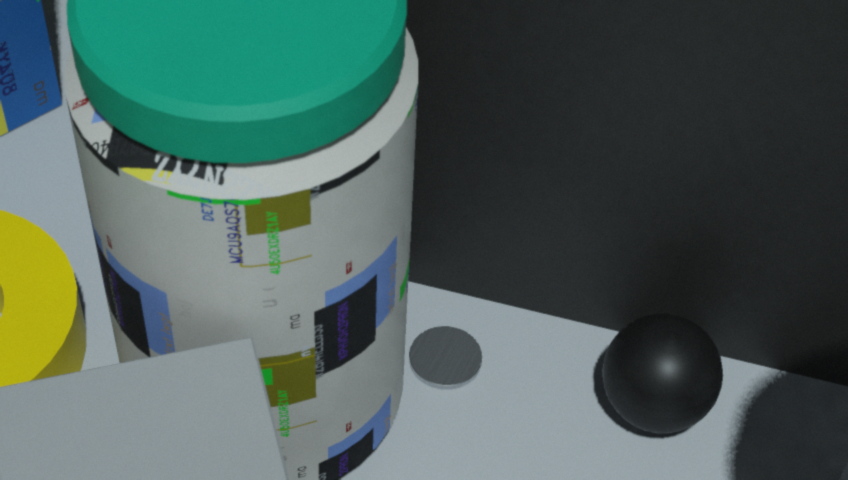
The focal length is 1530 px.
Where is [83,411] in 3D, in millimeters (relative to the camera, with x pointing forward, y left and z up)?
(301, 67, -34)

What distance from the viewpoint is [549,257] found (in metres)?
0.40

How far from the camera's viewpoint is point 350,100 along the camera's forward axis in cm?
28.4

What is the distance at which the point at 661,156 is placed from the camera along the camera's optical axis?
36.1 cm

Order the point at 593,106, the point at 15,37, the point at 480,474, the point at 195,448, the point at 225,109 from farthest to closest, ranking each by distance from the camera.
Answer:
1. the point at 15,37
2. the point at 480,474
3. the point at 593,106
4. the point at 195,448
5. the point at 225,109

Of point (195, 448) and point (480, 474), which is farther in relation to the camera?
point (480, 474)

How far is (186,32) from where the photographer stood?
0.29 metres

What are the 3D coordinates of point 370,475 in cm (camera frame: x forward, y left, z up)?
(38.4, 1.3, -5.9)

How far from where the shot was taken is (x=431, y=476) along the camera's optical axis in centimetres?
38.5

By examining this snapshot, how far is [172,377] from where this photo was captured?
1.007ft

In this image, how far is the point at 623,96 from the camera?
35.0 cm

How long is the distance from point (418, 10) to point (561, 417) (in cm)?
11.6

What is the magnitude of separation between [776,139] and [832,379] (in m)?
0.09

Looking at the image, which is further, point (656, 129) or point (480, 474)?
point (480, 474)

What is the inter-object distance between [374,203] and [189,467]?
63 millimetres

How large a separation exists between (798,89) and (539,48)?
0.06 m

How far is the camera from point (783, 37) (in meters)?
0.33

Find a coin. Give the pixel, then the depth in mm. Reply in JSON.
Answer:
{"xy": [445, 357], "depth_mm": 406}
